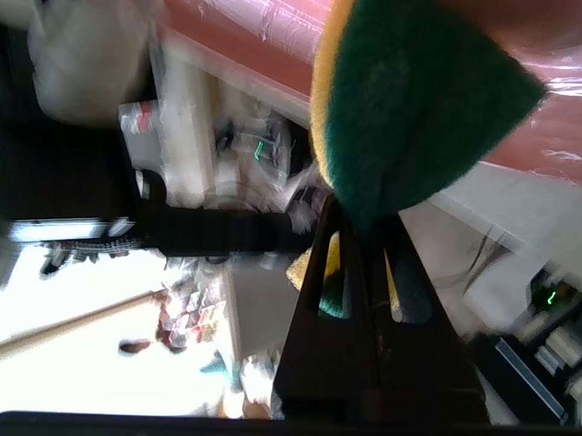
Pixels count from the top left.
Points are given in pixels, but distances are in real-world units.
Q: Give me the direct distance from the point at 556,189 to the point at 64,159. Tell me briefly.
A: 30.4 cm
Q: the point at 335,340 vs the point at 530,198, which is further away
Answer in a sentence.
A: The point at 530,198 lies farther out.
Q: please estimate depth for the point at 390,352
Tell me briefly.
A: Around 8.1 cm.
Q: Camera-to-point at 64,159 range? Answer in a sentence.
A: I'd estimate 21.2 cm.
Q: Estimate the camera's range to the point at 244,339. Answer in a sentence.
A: The point at 244,339 sits about 172.3 cm away.
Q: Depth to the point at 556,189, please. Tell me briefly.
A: About 25.1 cm from the camera.
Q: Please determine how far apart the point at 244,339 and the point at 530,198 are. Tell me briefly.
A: Estimated: 159.8 cm.
